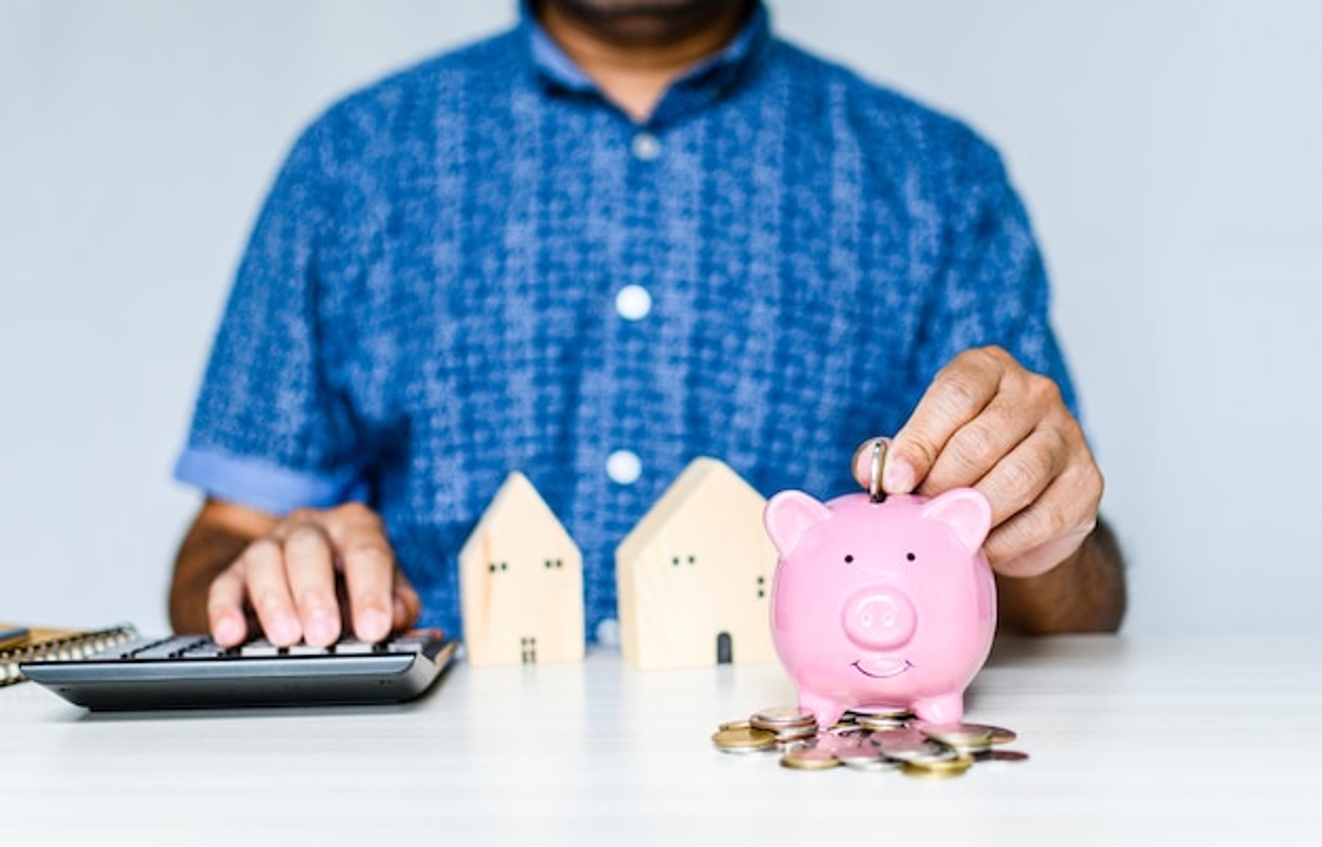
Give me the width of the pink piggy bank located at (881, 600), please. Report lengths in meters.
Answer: 0.095 m
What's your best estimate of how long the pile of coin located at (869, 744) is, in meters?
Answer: I'd guess 0.109 m.
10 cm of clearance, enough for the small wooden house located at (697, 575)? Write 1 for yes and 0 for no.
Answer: 1
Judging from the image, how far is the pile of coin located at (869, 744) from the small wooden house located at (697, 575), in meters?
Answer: The distance is about 0.231 m.
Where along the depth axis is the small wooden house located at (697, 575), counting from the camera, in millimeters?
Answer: It's about 1048 mm away.
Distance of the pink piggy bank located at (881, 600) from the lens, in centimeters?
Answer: About 86.8 cm.
